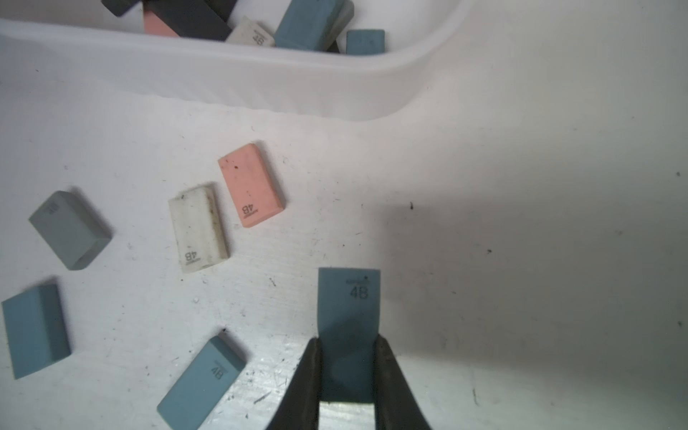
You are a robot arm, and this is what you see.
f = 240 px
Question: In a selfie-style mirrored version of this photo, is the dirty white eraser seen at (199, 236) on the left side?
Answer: No.

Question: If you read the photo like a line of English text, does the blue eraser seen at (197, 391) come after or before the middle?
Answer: Before.

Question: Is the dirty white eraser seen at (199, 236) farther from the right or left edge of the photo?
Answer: Right.

